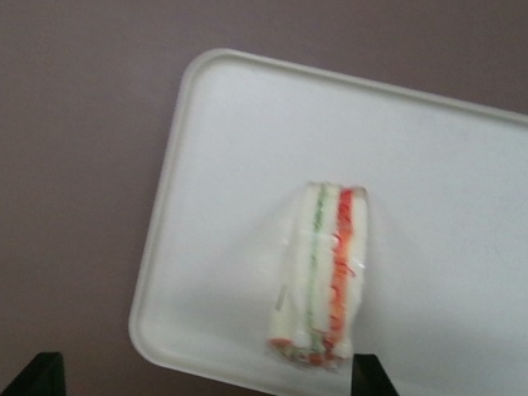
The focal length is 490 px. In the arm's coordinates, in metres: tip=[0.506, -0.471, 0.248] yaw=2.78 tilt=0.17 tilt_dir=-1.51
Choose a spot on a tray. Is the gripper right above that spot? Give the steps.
Tray: at (472, 198)
Spot straight below the gripper: (252, 262)
Offset right in the image: about 0.177 m
Offset up in the image: about 0.052 m
Image right, in the arm's axes = (cos(yaw), sin(yaw)) = (cos(2.78), sin(2.78)) = (-0.935, 0.354)
Image up, in the arm's axes = (-sin(yaw), cos(yaw)) = (-0.354, -0.935)
Move = offset right * image right + offset up * image up = 0.177 * (-0.935, 0.354) + 0.052 * (-0.354, -0.935) = (-0.184, 0.014) m
Goal = tip + move = (0.506, -0.471) + (-0.184, 0.014) = (0.322, -0.457) m
Length of the move = sqrt((-0.184)^2 + 0.014^2) = 0.185 m
Lined up (within 0.02 m)? 0.185 >= 0.02, so no
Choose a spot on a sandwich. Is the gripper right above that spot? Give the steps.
Sandwich: at (321, 272)
Spot straight below the gripper: (252, 262)
Offset right in the image: about 0.053 m
Offset up in the image: about -0.002 m
Image right, in the arm's axes = (cos(yaw), sin(yaw)) = (cos(2.78), sin(2.78)) = (-0.935, 0.354)
Image up, in the arm's axes = (-sin(yaw), cos(yaw)) = (-0.354, -0.935)
Move = offset right * image right + offset up * image up = 0.053 * (-0.935, 0.354) + (-0.002) * (-0.354, -0.935) = (-0.049, 0.021) m
Goal = tip + move = (0.506, -0.471) + (-0.049, 0.021) = (0.457, -0.450) m
Length of the move = sqrt((-0.049)^2 + 0.021^2) = 0.053 m
Lined up (within 0.02 m)? 0.053 >= 0.02, so no
